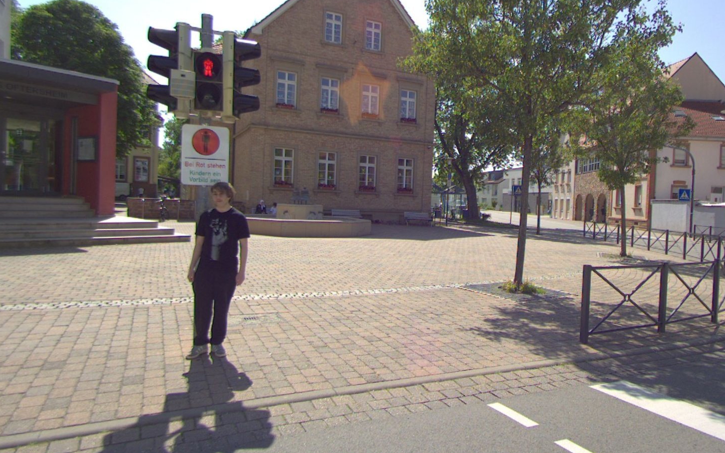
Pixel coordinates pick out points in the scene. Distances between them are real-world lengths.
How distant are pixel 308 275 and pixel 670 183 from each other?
36856 millimetres

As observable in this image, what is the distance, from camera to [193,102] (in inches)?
192

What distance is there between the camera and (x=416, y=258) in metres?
13.0

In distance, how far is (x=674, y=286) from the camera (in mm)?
10144

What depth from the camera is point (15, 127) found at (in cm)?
1599

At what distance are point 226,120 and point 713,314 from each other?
7.74 m

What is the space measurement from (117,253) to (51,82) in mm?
6012

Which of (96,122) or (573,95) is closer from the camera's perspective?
(573,95)

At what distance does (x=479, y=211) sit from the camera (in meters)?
36.2

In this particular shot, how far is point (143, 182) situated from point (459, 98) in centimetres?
5939

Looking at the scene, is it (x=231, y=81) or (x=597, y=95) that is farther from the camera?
(x=597, y=95)

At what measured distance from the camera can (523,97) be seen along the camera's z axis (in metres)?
8.78

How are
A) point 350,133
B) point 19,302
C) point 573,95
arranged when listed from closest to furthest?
point 19,302 < point 573,95 < point 350,133

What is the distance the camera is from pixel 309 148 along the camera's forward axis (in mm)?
28246

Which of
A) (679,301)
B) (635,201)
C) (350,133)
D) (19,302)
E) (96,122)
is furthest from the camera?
(635,201)

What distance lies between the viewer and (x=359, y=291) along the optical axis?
855cm

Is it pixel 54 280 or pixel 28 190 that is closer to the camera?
pixel 54 280

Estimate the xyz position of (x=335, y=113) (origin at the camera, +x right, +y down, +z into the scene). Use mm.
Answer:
(-1489, -6247, 28528)

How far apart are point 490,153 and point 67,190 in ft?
92.5

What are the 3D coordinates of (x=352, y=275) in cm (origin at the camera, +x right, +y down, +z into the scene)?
(-18, 94, 1012)

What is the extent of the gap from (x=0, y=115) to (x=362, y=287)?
13.5 m

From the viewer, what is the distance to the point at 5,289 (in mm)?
7644

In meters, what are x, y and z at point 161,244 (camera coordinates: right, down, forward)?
(-5.07, 0.43, 13.16)
